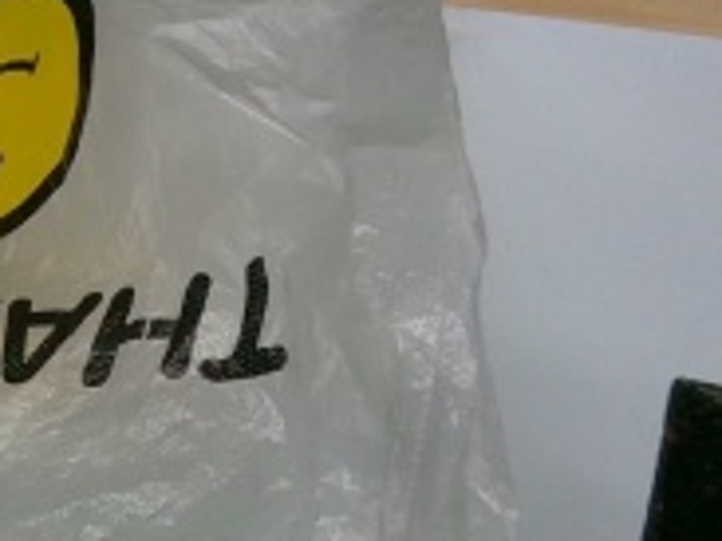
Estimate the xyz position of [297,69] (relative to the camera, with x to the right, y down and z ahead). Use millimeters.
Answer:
(-25, -76, 335)

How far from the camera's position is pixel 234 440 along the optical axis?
0.227 metres

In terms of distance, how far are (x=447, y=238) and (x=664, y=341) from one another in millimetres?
68

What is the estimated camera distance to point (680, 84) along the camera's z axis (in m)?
0.358

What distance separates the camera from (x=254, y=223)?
282mm

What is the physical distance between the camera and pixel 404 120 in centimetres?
32.1

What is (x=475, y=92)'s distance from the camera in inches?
13.87

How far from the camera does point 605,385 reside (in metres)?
0.254

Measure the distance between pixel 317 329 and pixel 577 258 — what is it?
0.294 feet

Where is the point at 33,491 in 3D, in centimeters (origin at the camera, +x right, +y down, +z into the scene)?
(-8.5, 5.8, 21.1)

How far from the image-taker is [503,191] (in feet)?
1.021

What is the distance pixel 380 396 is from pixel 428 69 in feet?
0.488

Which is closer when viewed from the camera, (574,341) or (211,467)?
(211,467)

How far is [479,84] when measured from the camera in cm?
35.7

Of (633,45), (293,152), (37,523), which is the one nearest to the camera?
(37,523)

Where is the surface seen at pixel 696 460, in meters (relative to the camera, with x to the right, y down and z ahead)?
(0.031, 0.018, 0.090)

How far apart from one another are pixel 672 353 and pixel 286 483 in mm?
118

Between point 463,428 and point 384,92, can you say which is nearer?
point 463,428

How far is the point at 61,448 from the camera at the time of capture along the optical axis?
220 millimetres

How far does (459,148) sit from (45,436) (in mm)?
173

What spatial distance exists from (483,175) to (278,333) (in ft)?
0.346

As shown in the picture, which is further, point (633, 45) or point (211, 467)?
point (633, 45)

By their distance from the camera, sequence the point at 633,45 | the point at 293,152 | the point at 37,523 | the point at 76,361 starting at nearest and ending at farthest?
the point at 37,523 → the point at 76,361 → the point at 293,152 → the point at 633,45
